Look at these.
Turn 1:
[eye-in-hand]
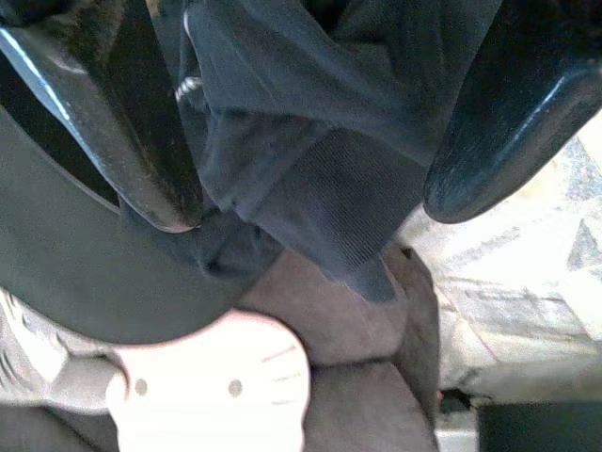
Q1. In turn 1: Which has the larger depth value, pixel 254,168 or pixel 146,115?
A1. Pixel 254,168 is further away.

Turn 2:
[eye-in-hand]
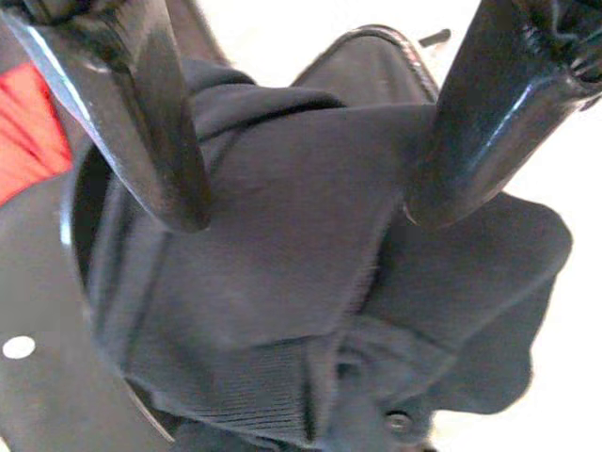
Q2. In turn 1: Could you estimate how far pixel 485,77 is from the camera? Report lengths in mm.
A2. The depth is 76 mm.

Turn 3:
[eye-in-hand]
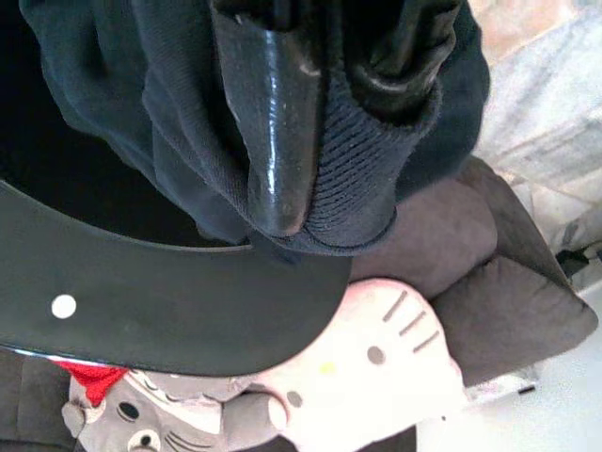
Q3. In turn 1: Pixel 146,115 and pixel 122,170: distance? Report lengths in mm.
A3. Roughly 11 mm in a straight line.

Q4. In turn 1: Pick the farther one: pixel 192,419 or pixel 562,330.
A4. pixel 562,330

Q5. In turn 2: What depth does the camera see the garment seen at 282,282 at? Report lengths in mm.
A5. Estimated at 100 mm.

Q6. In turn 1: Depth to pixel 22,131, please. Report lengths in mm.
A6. Looks like 288 mm.

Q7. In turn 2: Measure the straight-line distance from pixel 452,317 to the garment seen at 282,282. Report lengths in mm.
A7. It's about 49 mm.

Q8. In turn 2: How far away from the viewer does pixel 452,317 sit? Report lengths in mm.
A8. It's roughly 102 mm from the lens.

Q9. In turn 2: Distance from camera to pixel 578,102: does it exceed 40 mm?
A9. yes

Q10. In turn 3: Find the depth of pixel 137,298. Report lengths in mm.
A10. Roughly 321 mm.

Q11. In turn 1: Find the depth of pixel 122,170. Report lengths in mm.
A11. Maybe 69 mm.

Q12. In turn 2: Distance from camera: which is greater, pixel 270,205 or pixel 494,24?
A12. It would be pixel 270,205.

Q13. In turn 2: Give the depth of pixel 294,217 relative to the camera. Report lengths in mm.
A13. About 101 mm from the camera.

